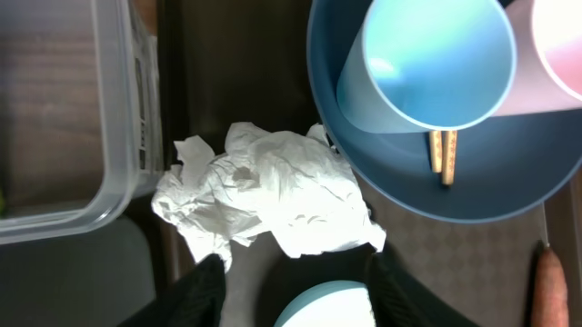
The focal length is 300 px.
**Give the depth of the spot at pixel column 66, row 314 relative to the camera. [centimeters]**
18.6cm.

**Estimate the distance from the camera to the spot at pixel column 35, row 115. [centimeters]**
19.0cm.

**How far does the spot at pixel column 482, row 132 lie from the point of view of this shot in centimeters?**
22.6cm.

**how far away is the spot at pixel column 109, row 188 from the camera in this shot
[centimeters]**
10.6cm.

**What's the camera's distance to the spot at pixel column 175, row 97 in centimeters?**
20.1cm.

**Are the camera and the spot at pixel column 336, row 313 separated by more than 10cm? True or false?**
True.

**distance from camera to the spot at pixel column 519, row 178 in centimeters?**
20.0cm.

